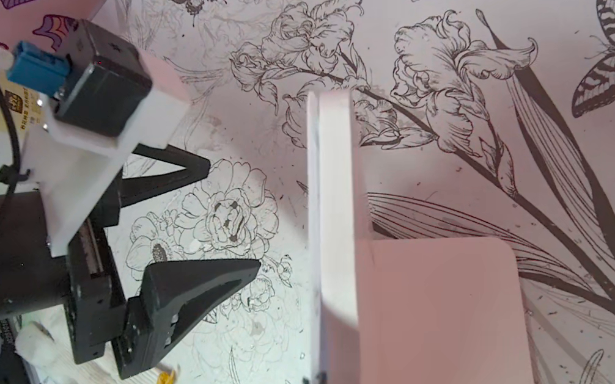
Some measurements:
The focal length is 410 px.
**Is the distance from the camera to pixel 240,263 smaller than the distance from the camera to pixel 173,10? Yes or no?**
yes

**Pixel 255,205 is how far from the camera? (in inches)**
14.6

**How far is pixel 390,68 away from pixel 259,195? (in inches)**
6.1

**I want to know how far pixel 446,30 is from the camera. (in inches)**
13.1

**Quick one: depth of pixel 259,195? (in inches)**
14.7

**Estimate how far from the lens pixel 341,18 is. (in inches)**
14.9

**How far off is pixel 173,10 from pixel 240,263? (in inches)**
14.0

